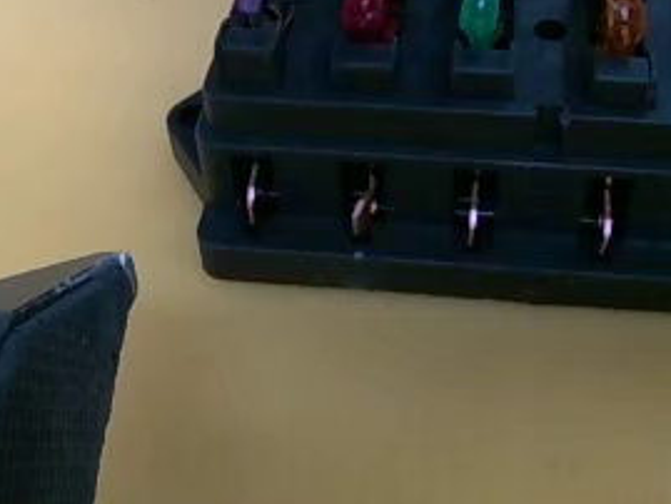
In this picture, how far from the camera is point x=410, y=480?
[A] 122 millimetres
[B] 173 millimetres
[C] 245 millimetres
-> [A] 122 millimetres
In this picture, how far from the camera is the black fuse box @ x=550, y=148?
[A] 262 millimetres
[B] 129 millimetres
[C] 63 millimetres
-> [B] 129 millimetres
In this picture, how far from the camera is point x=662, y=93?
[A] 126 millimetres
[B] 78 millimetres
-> [A] 126 millimetres
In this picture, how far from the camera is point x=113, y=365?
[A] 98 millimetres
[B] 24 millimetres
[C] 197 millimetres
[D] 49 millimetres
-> [A] 98 millimetres
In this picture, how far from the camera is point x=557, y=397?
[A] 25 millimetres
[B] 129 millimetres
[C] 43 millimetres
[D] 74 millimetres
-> [B] 129 millimetres
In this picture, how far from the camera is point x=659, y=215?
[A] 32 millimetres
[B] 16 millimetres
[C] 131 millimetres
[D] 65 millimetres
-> [C] 131 millimetres
